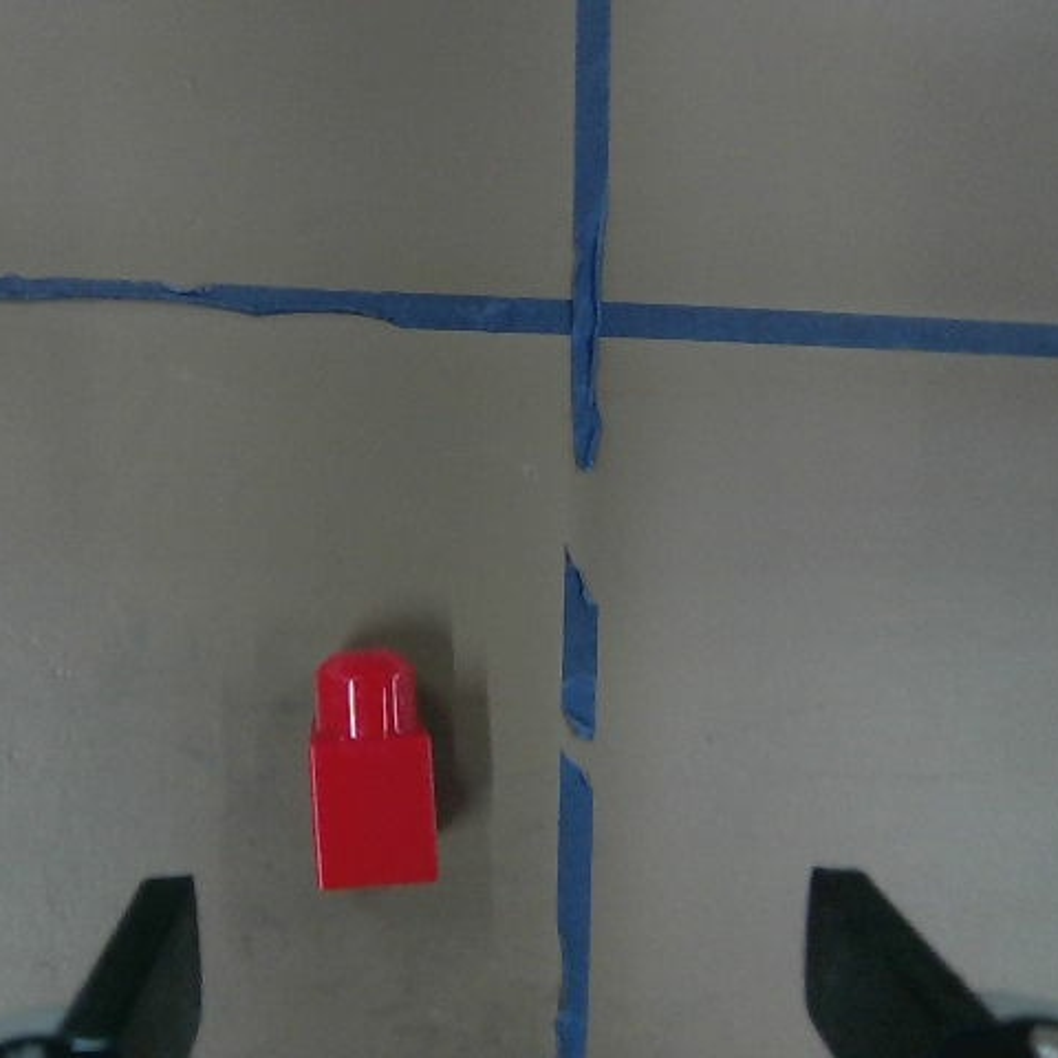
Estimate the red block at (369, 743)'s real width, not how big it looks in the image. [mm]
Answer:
30 mm.
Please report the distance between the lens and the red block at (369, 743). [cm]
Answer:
25.6 cm.
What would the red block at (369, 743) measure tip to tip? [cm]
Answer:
5.8 cm.
